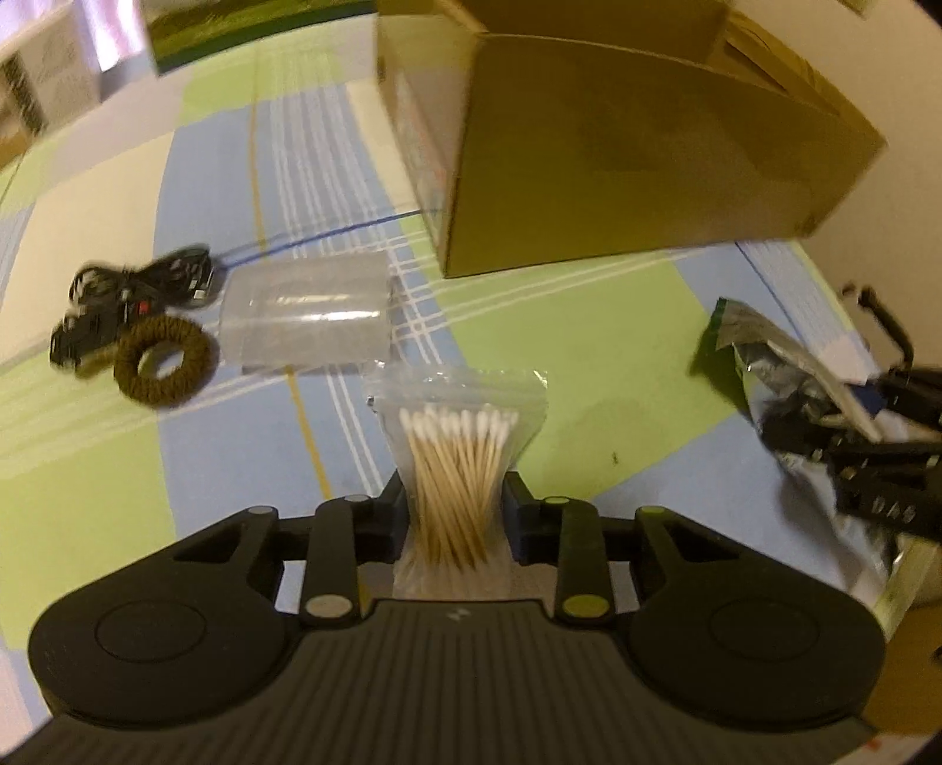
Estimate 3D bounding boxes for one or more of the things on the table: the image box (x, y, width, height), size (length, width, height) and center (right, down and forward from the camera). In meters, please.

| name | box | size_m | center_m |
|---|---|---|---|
| brown hair tie | [114, 315, 99, 93] | [0.049, 0.039, 0.020] | [-0.141, -0.008, 0.167] |
| clear plastic container | [218, 251, 173, 120] | [0.077, 0.050, 0.021] | [-0.074, -0.032, 0.186] |
| black coiled cable | [69, 245, 144, 63] | [0.099, 0.028, 0.018] | [-0.178, -0.051, 0.182] |

